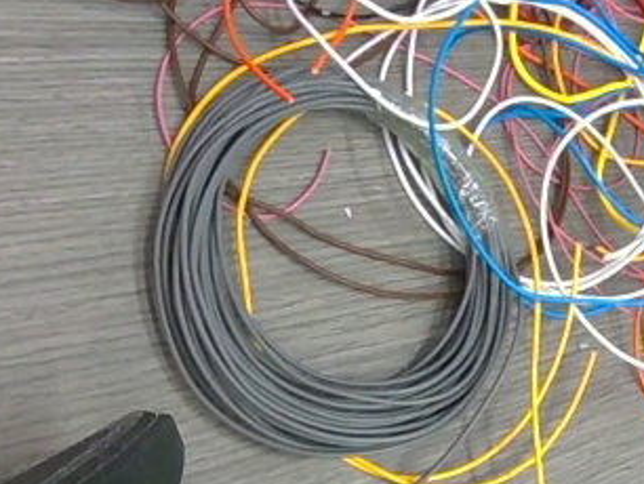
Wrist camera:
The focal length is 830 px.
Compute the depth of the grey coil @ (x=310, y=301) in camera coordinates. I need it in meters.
0.258
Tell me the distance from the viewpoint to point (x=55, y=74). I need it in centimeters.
24.4
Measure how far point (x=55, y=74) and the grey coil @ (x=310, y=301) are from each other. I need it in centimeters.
9.5
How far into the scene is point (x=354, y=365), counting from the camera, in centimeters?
25.9
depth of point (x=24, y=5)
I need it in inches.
9.7
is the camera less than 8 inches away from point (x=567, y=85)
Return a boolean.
false
